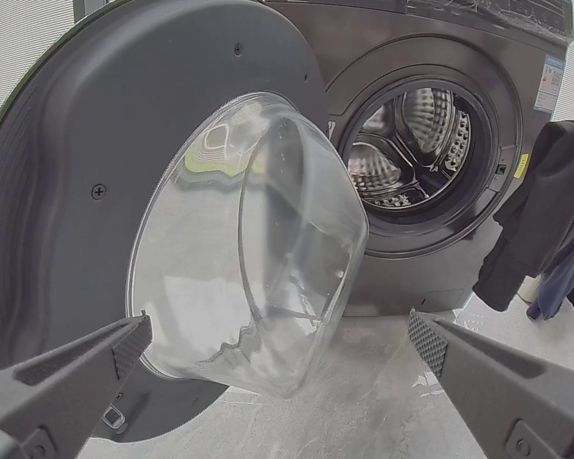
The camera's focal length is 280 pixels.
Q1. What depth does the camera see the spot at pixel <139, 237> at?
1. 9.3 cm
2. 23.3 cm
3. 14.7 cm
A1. 3.

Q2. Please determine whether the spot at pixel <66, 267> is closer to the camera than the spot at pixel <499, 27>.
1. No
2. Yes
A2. 2.

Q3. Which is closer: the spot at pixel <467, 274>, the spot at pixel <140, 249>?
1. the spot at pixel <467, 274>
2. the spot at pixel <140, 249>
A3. 2.

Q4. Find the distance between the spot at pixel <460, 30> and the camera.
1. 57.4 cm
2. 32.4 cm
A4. 2.

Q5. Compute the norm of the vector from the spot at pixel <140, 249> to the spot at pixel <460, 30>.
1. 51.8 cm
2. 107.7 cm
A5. 1.

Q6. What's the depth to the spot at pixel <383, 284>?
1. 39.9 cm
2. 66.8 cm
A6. 2.

